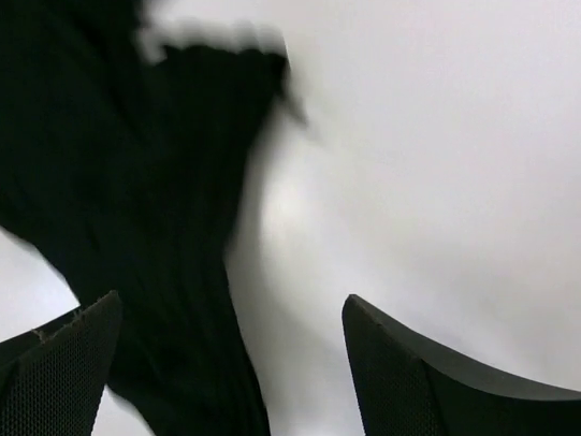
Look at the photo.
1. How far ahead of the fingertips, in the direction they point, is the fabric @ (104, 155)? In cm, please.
Approx. 16.6 centimeters.
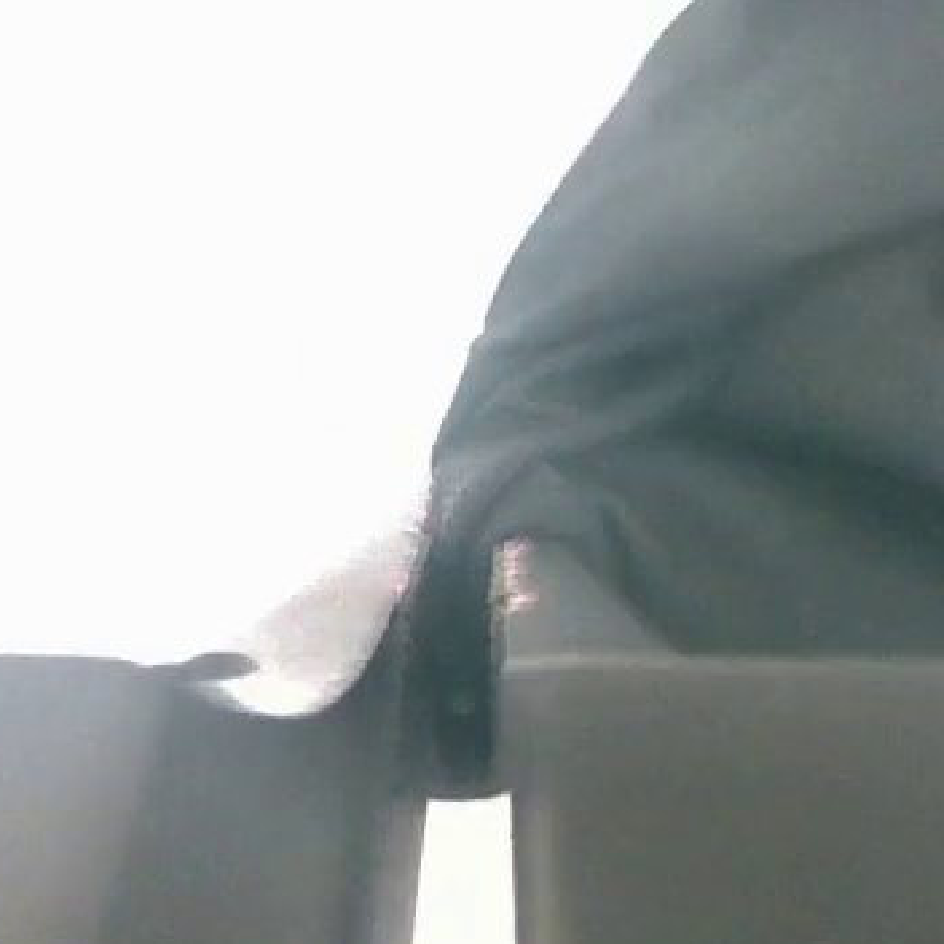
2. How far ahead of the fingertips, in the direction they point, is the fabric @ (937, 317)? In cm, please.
Approx. 3.7 centimeters.
